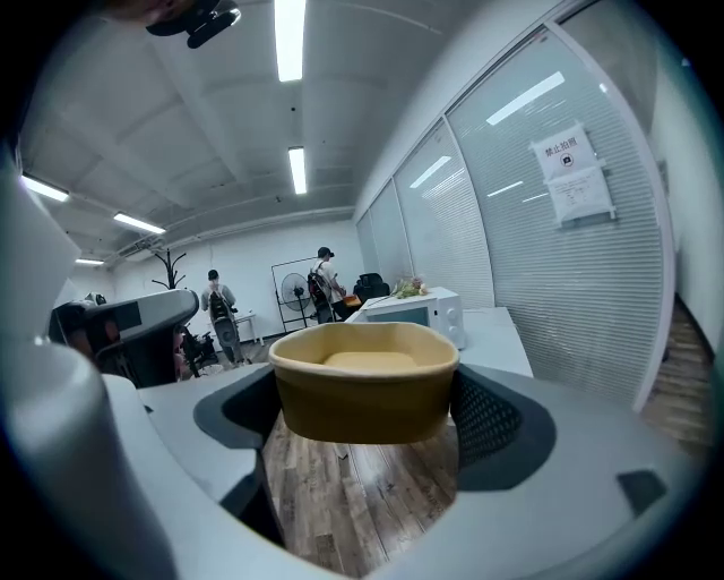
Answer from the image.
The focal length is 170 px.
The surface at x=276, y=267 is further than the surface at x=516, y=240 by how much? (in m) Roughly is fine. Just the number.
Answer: 3.5
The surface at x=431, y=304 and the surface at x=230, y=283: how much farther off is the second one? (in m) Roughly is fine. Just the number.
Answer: 3.4
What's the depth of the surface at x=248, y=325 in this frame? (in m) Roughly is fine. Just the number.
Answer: 4.3
